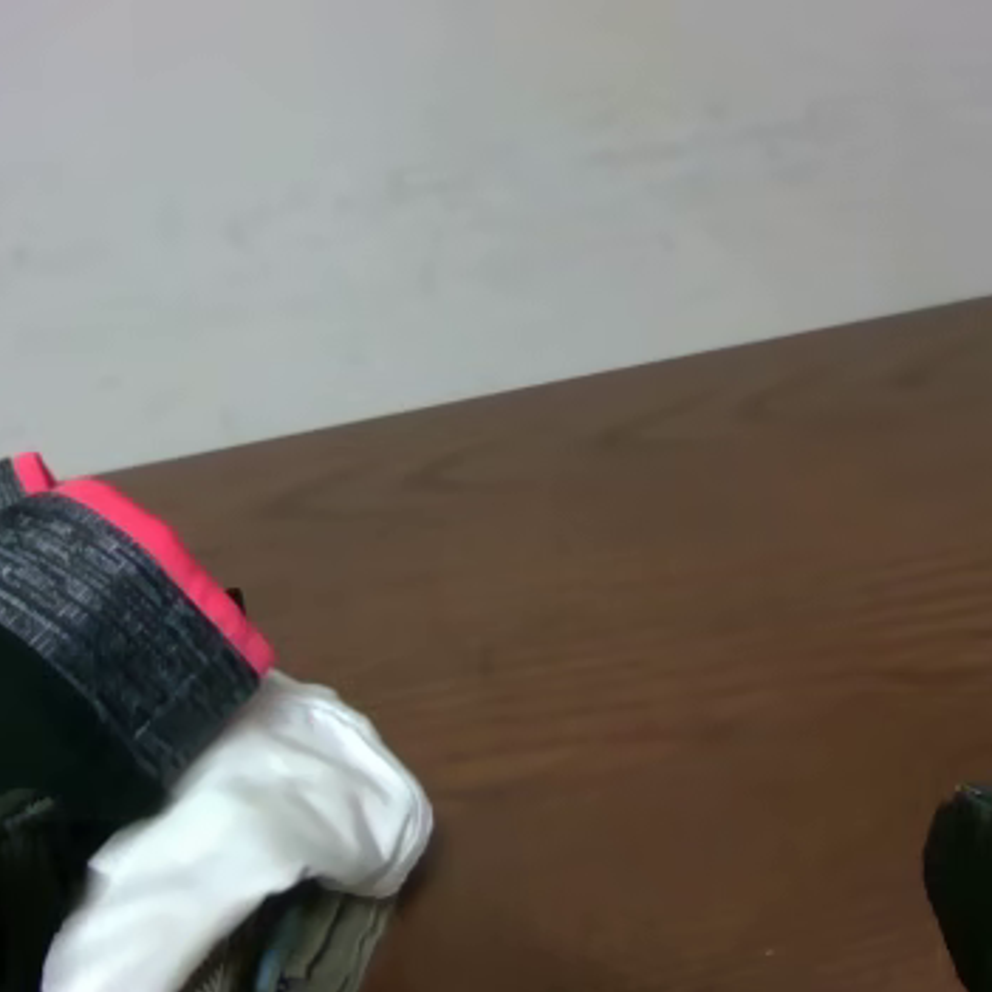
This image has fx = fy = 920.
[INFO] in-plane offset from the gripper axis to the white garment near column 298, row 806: 5 centimetres to the left and 11 centimetres down.
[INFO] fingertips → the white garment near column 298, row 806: 16 centimetres.
